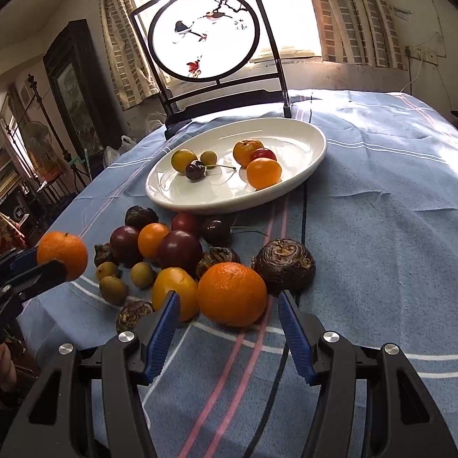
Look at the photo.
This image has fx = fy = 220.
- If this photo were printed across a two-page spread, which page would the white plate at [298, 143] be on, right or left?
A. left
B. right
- B
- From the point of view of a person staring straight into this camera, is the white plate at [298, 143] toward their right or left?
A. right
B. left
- B
